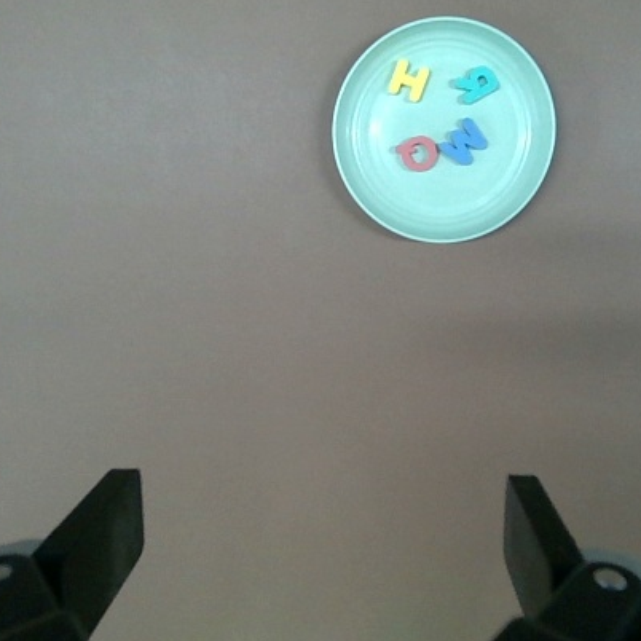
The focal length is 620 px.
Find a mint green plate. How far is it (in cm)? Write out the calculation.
Location: (447, 209)
Edges: (444, 16), (444, 243)
Span in pixels = 243 - 16 = 227 px
Physical span ~ 20.0 cm
Depth = focal length * physical span / span in pixels = 620 * 20.0 / 227 = 54.6 cm
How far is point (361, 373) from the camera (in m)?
0.622
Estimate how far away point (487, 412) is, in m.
0.625
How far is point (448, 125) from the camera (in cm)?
57.4
